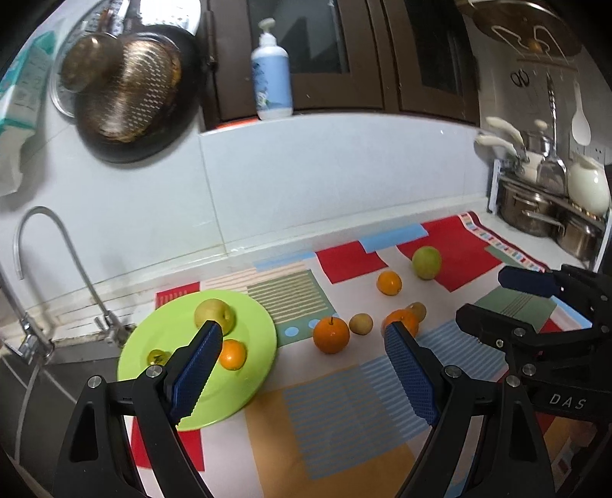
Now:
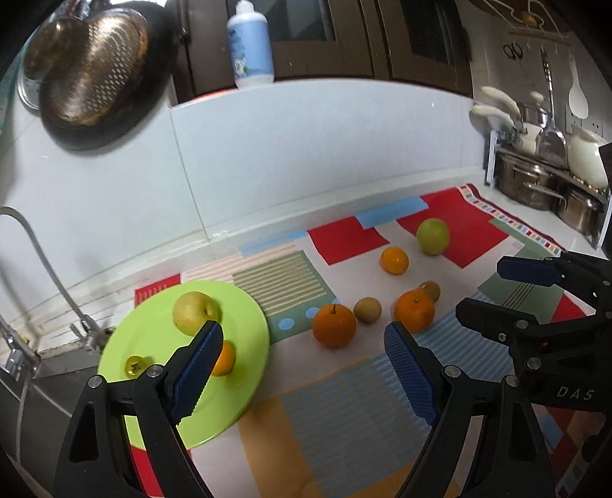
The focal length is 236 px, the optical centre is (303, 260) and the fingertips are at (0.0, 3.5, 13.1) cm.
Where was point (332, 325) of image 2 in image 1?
[329, 335]
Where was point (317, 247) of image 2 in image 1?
[323, 267]
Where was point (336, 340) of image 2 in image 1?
[331, 347]
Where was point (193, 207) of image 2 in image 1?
[215, 224]
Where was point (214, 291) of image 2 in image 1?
[230, 300]
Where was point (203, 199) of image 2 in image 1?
[224, 217]
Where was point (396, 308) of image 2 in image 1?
[385, 324]
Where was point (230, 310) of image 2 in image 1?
[243, 317]
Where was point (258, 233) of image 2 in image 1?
[271, 251]
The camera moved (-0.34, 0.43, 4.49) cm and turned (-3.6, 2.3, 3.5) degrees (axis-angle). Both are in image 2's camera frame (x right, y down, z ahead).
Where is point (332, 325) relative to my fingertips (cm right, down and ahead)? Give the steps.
In image 1: (329, 335)
Lens distortion: small
With the camera's turn undone = (329, 335) rotated by (3.6, -2.3, -3.5) degrees = (323, 317)
Disparity in x = 323 - 332 = -9 px, too small to triangulate
Estimated depth ~ 19.6 cm
Right of the camera ~ 2.5 cm
Down from the camera ~ 5.6 cm
Offset = (right, down, depth) - fingertips = (2.5, 5.6, 19.6) - (0.0, 3.5, 13.1) = (2.5, 2.1, 6.5) cm
Between the fingers? no
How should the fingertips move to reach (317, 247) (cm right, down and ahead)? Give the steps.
In image 1: (323, 267)
Lens distortion: small
With the camera's turn undone = (323, 267) rotated by (3.6, -2.3, -3.5) degrees = (313, 251)
Disparity in x = 313 - 317 = -4 px, too small to triangulate
Estimated depth ~ 34.3 cm
Right of the camera = (x - centre x) * depth / focal length = (317 - 303) * 34.3 / 236 = 2.0 cm
Down from the camera = (y - centre y) * depth / focal length = (247 - 260) * 34.3 / 236 = -1.9 cm
Offset = (right, down, depth) - fingertips = (2.0, -1.9, 34.3) - (0.0, 3.5, 13.1) = (2.0, -5.4, 21.2) cm
Between the fingers? no
